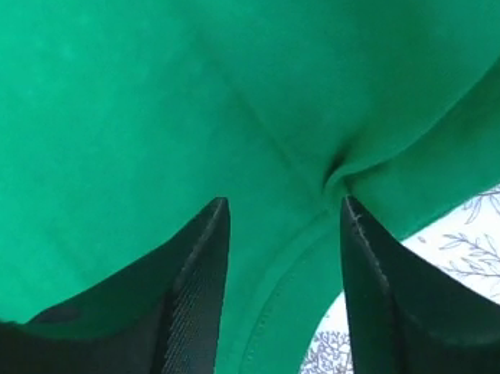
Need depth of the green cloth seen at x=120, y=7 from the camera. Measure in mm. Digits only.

168

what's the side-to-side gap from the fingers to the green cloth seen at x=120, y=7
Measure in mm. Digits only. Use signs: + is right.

-49

